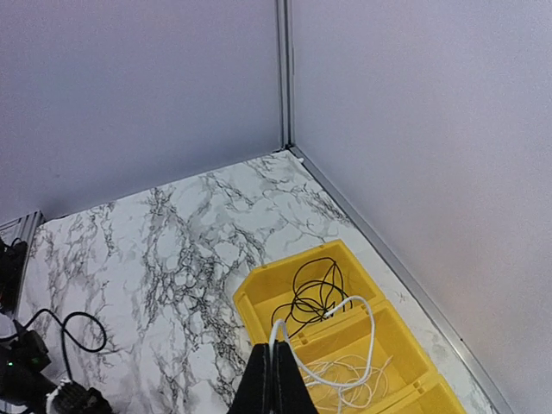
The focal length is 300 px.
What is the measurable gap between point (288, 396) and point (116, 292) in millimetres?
502

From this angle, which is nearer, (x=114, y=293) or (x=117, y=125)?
(x=114, y=293)

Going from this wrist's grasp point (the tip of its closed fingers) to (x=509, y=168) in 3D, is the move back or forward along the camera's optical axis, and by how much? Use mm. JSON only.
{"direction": "forward", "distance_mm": 155}

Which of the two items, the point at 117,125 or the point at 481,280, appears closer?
the point at 481,280

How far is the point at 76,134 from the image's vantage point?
59.6 centimetres

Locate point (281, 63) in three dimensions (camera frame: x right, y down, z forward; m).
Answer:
(0.032, -0.350, 0.682)

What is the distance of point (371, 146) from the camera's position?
0.489 meters

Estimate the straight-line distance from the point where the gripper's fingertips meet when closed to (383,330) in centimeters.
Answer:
32.9

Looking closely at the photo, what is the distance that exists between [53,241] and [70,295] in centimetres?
18.8

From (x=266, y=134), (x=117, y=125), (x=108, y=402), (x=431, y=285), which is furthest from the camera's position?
(x=266, y=134)

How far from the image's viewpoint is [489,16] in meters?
0.204

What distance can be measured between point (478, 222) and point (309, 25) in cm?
49.0

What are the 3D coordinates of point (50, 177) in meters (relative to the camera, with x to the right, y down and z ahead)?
(-0.566, -0.071, 0.626)

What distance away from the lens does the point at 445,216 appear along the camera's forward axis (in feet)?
1.197

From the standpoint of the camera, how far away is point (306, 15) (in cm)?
53.2

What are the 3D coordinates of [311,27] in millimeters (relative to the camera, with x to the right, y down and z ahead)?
(88, -364, 533)

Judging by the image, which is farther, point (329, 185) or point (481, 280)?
point (329, 185)

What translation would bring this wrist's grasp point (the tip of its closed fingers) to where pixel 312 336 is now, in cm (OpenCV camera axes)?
(5.0, 10.2, 22.9)

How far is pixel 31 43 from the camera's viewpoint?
1.390 feet

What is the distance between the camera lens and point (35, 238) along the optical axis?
57.5cm

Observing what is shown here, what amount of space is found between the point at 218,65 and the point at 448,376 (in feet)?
2.463

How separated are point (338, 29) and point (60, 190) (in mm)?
758

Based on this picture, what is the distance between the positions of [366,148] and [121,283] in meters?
0.504

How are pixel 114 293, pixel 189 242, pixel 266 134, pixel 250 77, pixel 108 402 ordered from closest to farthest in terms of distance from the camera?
pixel 108 402, pixel 114 293, pixel 189 242, pixel 250 77, pixel 266 134

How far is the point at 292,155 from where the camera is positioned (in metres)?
0.784

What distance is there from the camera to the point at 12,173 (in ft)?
1.863

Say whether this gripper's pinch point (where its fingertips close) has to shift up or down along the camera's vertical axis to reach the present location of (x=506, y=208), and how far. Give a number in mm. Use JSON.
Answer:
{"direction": "up", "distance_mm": 48}
